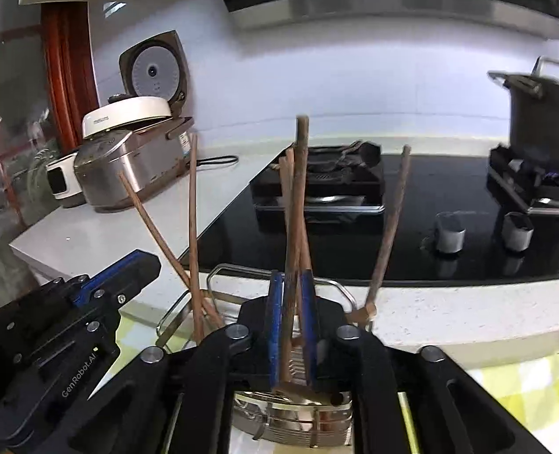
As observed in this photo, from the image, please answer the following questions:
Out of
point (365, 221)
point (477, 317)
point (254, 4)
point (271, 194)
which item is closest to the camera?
point (477, 317)

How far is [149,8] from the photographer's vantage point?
0.619m

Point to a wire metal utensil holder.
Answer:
[288,425]

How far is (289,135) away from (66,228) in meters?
0.692

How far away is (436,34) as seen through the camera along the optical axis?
18.70 inches

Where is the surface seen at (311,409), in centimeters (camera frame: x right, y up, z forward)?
(1.8, -10.9, 13.5)

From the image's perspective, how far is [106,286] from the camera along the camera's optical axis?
0.424 ft

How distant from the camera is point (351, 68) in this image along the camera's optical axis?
0.602m

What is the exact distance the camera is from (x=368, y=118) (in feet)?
2.170

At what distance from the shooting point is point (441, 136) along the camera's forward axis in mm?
616

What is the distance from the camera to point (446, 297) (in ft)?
0.760

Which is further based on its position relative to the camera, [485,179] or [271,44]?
[271,44]

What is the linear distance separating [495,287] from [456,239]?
0.238ft

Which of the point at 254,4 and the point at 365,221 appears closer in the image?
the point at 365,221

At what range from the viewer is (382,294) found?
25.7 cm

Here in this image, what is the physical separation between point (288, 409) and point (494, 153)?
0.579 m

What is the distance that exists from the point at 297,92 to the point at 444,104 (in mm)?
407

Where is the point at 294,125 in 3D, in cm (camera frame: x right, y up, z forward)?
(4.1, 28.8, 73.4)
